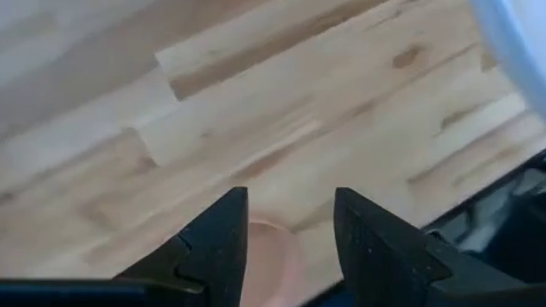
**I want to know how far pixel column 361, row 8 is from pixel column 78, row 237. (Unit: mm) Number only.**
319

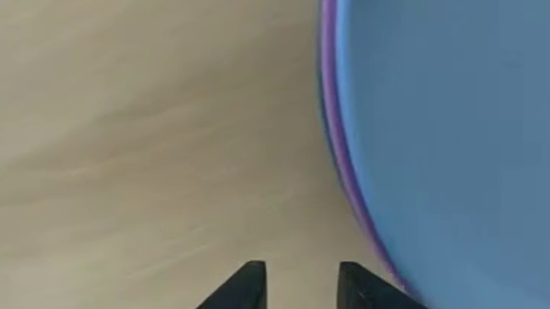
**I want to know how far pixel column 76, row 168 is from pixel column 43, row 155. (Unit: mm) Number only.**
11

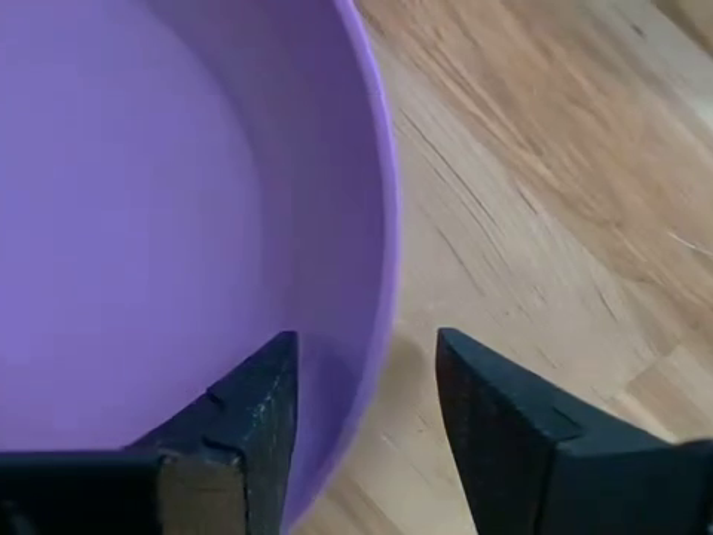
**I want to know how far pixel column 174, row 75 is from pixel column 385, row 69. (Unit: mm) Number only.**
54

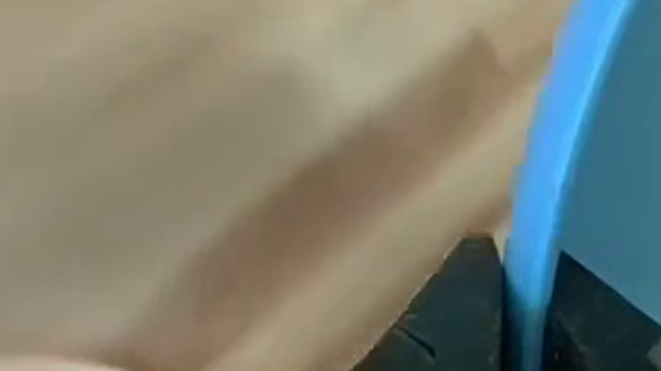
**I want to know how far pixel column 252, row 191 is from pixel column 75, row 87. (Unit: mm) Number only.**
80

